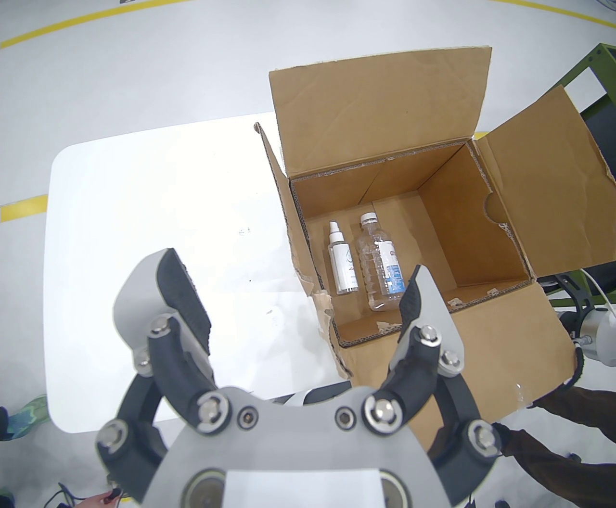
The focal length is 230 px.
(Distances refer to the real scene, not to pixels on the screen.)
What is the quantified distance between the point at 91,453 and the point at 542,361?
145.9cm

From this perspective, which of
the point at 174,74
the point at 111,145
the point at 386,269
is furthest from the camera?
the point at 174,74

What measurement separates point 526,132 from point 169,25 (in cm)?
206.1

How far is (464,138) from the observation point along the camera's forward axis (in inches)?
13.64

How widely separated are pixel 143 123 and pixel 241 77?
613 millimetres

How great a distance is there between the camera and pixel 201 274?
17.38 inches

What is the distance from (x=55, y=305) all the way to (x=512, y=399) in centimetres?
72.6

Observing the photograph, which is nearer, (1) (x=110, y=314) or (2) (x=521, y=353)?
(2) (x=521, y=353)

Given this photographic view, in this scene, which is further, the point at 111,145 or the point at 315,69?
the point at 111,145

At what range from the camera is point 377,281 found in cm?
39.9

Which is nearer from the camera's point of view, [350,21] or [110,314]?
[110,314]

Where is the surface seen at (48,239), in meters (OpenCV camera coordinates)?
(-0.515, -0.033, 0.436)

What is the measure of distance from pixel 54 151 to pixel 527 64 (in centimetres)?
316.9

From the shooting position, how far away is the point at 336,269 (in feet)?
1.377

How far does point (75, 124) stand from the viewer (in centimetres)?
117.0

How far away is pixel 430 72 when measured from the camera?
0.276 metres

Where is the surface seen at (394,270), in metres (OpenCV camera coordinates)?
(0.162, 0.025, 0.392)

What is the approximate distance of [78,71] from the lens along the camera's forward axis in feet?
4.099

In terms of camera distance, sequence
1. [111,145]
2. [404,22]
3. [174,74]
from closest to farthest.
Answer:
[111,145]
[174,74]
[404,22]

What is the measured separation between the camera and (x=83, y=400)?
381 millimetres

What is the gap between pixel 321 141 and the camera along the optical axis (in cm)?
30.0

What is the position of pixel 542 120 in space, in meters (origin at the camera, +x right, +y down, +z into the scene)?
(0.323, -0.181, 0.273)

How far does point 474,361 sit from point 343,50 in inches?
70.99
